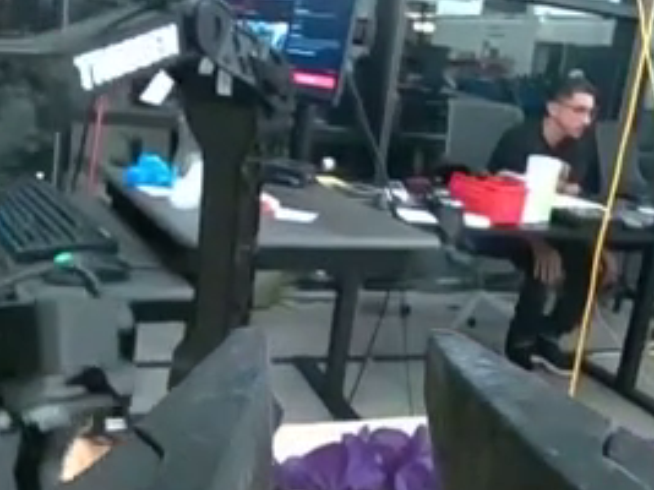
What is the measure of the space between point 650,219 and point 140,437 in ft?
10.67

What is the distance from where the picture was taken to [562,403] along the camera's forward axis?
83mm

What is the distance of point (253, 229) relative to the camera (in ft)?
2.14

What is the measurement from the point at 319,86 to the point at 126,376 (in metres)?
0.89

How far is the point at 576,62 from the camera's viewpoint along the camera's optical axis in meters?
4.53

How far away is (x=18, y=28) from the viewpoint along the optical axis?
3.42 m

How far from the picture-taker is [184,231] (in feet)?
3.88

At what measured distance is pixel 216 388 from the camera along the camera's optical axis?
8.5 centimetres

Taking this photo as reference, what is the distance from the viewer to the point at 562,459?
0.229ft

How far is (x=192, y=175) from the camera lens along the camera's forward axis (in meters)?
1.35

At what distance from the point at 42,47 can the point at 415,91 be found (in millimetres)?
3936

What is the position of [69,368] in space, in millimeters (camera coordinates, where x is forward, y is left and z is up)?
(359, 118, -56)

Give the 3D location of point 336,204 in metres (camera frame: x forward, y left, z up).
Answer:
(1.517, -0.017, 0.078)

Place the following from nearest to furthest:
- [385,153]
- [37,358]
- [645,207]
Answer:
[37,358] < [645,207] < [385,153]

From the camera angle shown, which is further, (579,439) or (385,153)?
(385,153)

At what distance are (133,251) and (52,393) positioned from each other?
900 mm

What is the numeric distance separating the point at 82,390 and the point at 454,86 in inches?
161.81

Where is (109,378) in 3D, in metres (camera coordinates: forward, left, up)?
(0.399, 0.111, -0.068)

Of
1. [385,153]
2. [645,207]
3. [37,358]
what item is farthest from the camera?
[385,153]

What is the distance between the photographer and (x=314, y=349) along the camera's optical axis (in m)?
3.36

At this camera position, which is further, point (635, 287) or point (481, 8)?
point (481, 8)
